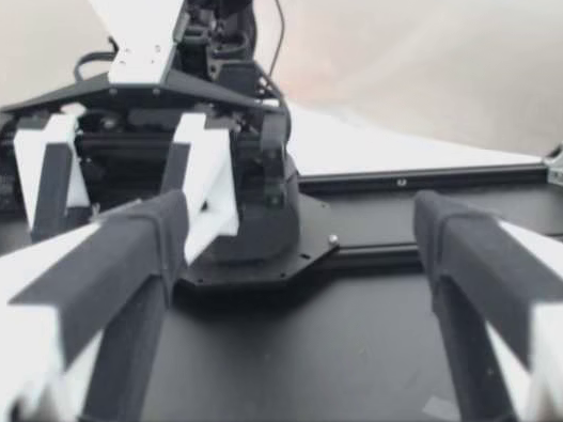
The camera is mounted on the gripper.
What distance separates point (400, 372) from the camera?

About 22.1 inches from the camera.

From point (544, 33), how far is point (553, 123)?

Around 4.7 inches.

What's the straight distance from point (384, 182) over to point (400, 372)?

That's roughly 12.9 inches.

Need depth of point (292, 0) from the camera.

Close to 36.0 inches.

What's the camera depth reading for point (553, 123)?

Roughly 34.9 inches.

Compute the depth of point (329, 50) in camera coordinates.

The depth is 37.1 inches.

Estimate depth: point (384, 182).

Roughly 33.1 inches.

